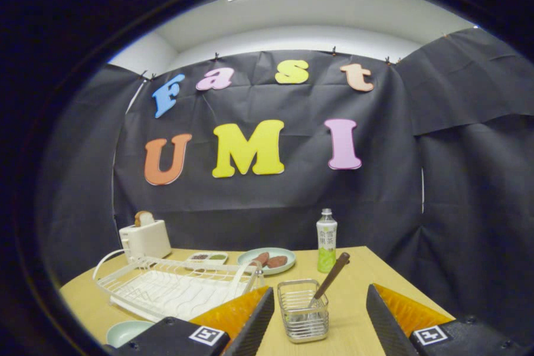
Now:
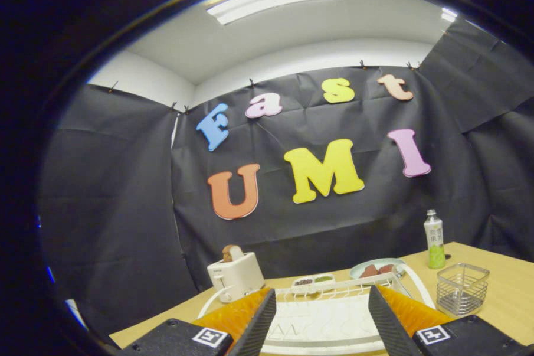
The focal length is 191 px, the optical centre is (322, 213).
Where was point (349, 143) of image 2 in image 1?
[280, 124]
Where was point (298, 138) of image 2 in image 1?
[233, 114]
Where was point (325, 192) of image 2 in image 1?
[243, 170]
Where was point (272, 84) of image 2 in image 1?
[234, 59]
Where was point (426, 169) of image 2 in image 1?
[356, 164]
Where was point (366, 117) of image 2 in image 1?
[310, 101]
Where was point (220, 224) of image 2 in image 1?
[147, 189]
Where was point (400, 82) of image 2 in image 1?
[365, 73]
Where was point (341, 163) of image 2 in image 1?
[266, 143]
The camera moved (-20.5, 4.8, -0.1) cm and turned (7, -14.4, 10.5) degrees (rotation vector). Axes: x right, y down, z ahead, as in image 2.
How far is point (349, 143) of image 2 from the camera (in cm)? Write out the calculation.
Match in image 1: (280, 124)
Lens distortion: too large to triangulate
Depth by eye: about 93.5 cm
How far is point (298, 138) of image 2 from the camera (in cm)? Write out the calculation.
Match in image 1: (233, 114)
Lens distortion: too large to triangulate
Depth by eye: about 93.7 cm
